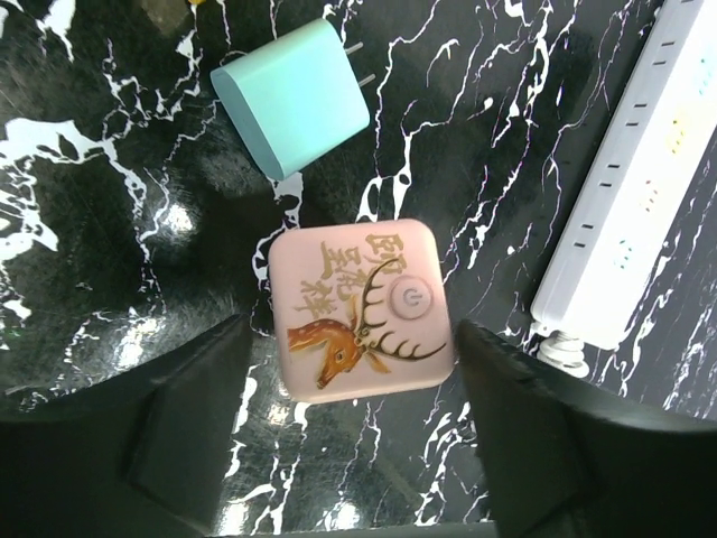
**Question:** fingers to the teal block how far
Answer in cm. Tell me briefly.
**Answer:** 8.2cm.

